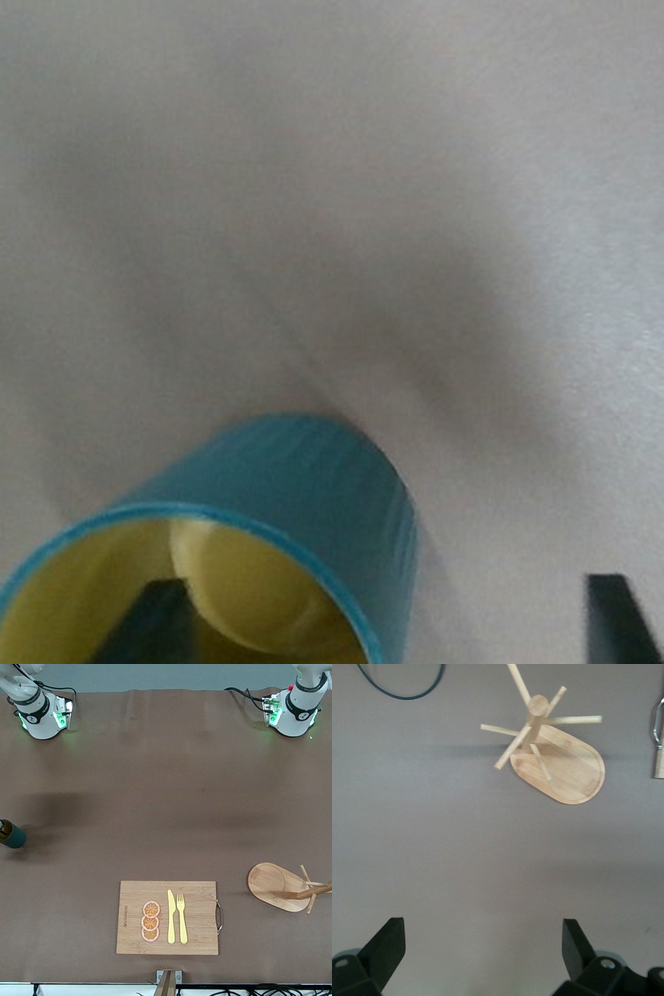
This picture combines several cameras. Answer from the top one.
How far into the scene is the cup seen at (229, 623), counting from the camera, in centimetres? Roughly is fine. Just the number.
25

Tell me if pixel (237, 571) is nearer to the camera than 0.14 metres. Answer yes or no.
no

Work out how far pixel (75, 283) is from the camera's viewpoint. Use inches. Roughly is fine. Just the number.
10

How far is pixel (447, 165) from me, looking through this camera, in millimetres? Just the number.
232

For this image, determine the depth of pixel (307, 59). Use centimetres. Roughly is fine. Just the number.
24

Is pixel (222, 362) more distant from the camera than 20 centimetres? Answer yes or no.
yes

